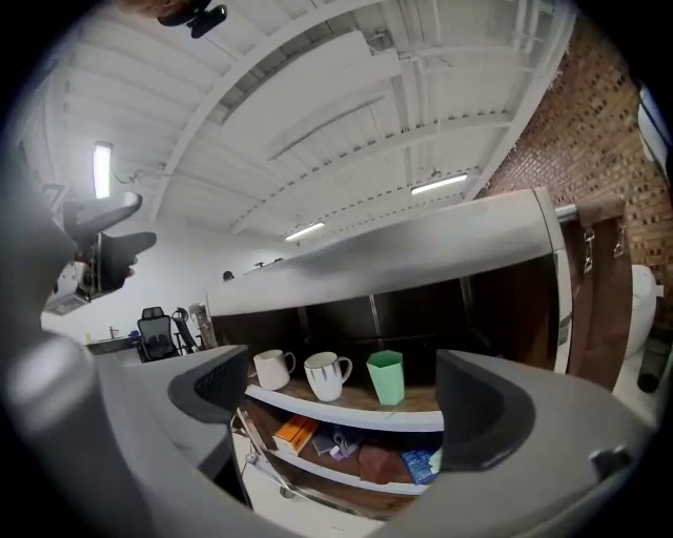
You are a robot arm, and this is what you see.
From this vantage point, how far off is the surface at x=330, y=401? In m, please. Close to 0.296 metres.
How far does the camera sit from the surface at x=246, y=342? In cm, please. Maybe 48.7 centimetres.
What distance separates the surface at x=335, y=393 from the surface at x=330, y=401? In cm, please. I get 2.4 centimetres.
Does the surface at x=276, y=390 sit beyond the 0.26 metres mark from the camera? Yes
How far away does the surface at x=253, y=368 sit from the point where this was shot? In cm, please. About 48.0 centimetres.
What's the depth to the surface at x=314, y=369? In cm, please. The depth is 29.7 centimetres.
